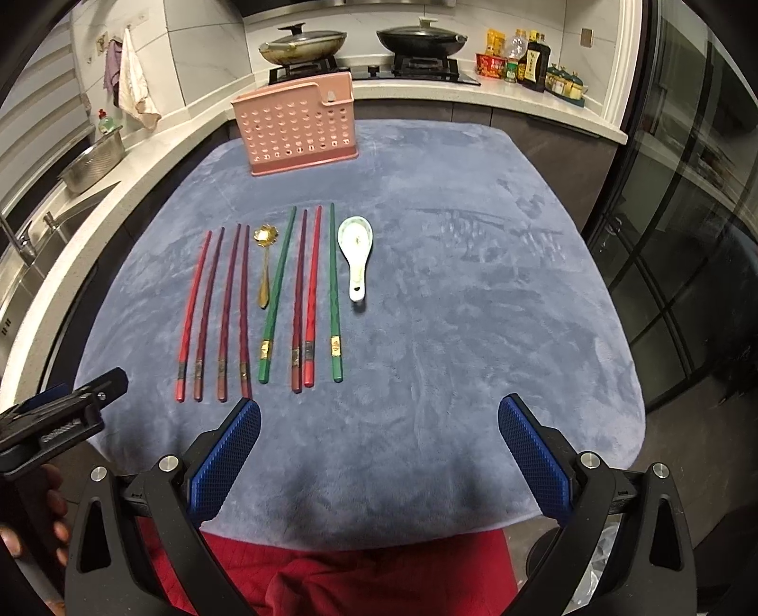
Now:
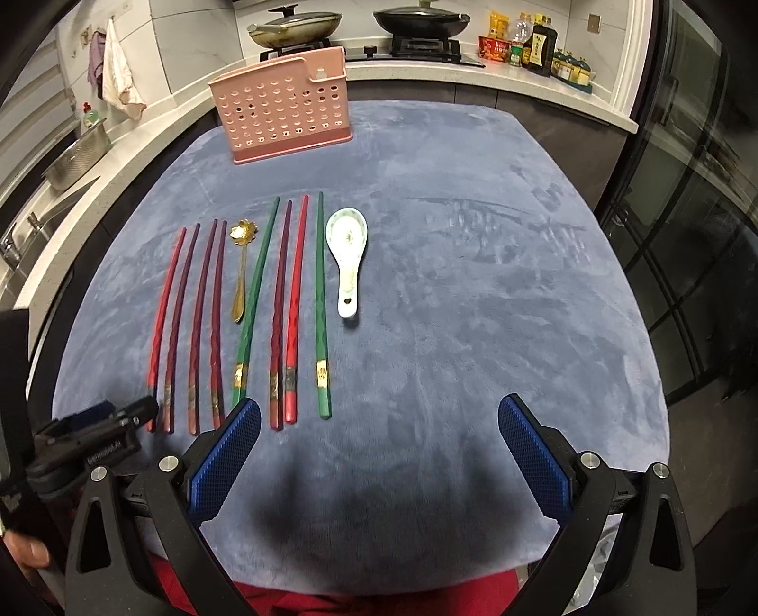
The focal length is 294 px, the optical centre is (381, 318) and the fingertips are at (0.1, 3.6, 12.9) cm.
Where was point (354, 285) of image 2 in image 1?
[362, 278]
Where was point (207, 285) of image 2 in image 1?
[234, 278]
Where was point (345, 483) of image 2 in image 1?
[353, 433]
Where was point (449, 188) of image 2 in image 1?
[442, 200]
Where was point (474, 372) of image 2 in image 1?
[459, 347]
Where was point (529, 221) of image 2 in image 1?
[511, 228]
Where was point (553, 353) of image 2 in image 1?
[528, 334]
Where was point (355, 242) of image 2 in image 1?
[362, 245]
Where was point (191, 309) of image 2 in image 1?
[220, 298]
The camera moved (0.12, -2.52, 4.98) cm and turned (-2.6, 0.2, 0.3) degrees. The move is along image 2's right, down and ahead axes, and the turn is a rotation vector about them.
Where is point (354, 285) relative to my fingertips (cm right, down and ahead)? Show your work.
Same point in image 1: (362, 278)
Lens distortion: small
With the camera's turn undone = (362, 278) rotated by (2.6, -0.2, -0.3) degrees = (361, 264)
Parallax in y = 264 - 285 = -21 px
Pixels from centre = 264 - 318 = -54 px
Depth = (focal length · move down - pixels from centre · move ahead) / parallax = (294 · (-2.52) - (-54) · 4.98) / (-21) = (-740.88 - (-268.92)) / (-21) = -471.96 / (-21) = 22.5 cm
Right of the camera = (x - centre x) · depth / focal length = (354 - 381) · 22.5 / 294 = -2.1 cm
Down from the camera = (y - centre y) · depth / focal length = (285 - 318) · 22.5 / 294 = -2.5 cm
From the fingertips = (right, down, depth) - fingertips = (-2.1, -2.5, 22.5) - (0.1, 3.6, 12.9) = (-2.2, -6.1, 9.6) cm
Would the fingertips close on that exact spot? no
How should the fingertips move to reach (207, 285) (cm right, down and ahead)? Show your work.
Same point in image 1: (234, 278)
Lens distortion: too large to triangulate
Depth by eye ≈ 24.6 cm
Right of the camera ≈ -16.7 cm
Down from the camera ≈ -3.2 cm
From the fingertips = (right, down, depth) - fingertips = (-16.7, -3.2, 24.6) - (0.1, 3.6, 12.9) = (-16.8, -6.8, 11.7) cm
Would the fingertips close on that exact spot? no
